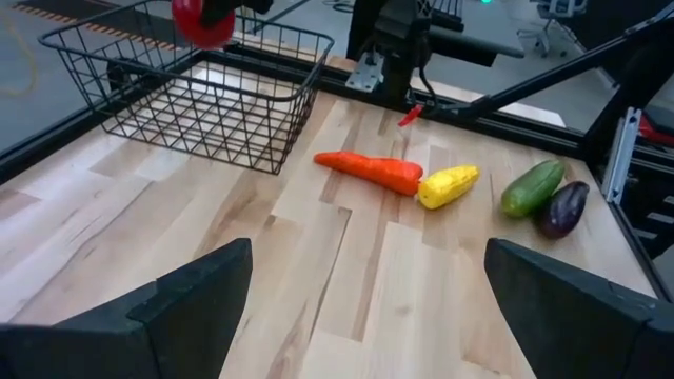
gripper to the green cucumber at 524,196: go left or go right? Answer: Right for the green cucumber at 524,196.
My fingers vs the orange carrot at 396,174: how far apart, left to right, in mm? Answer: 60mm to the right.
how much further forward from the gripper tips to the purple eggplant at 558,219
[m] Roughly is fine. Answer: About 0.28m, forward only.
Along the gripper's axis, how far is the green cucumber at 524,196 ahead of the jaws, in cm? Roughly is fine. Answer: Estimated 31cm.
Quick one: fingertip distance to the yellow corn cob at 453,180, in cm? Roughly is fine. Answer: That's about 35cm.
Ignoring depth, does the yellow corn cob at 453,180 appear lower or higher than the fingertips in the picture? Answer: In the picture, the yellow corn cob at 453,180 appears higher than the fingertips.
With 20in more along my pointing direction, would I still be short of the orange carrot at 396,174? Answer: No
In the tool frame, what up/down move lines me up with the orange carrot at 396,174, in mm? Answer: The up/down move of the end effector in its own frame that lines it up with the orange carrot at 396,174 is 70mm down.
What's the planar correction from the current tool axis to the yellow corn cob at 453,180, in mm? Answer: Aligning the claw with the yellow corn cob at 453,180 in gripper coordinates takes 131mm to the right and 77mm down.
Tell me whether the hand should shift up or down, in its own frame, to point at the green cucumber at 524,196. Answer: For pointing at the green cucumber at 524,196, the required vertical shift in the tool frame is down.
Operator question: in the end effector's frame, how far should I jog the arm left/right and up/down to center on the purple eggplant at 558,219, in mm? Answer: It's 256mm to the right and 117mm down in the gripper's frame.
